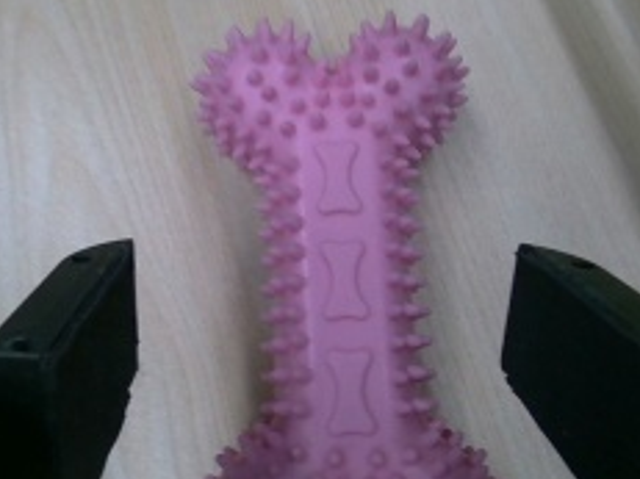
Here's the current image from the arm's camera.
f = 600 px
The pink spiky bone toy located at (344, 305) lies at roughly 11.7 cm from the camera.
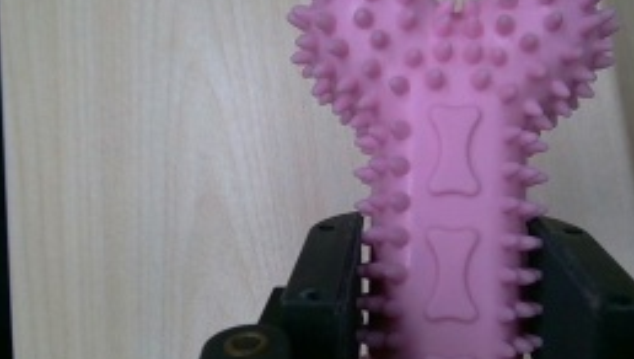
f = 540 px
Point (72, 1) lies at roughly 20.2 cm from the camera.
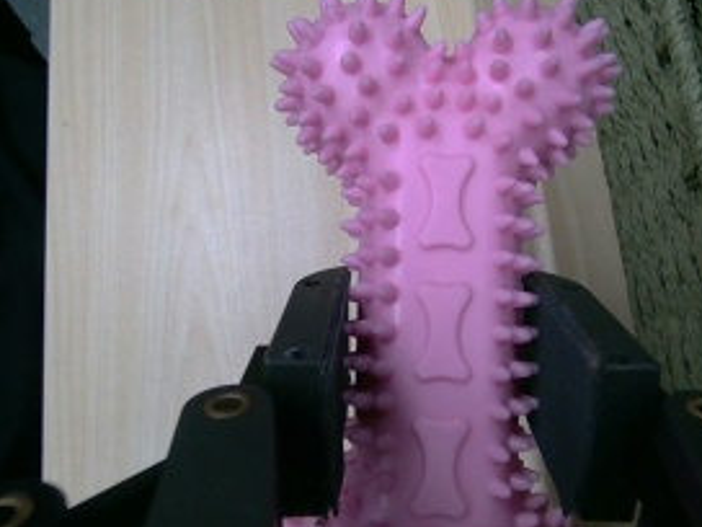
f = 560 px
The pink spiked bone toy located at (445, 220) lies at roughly 7.7 cm from the camera.
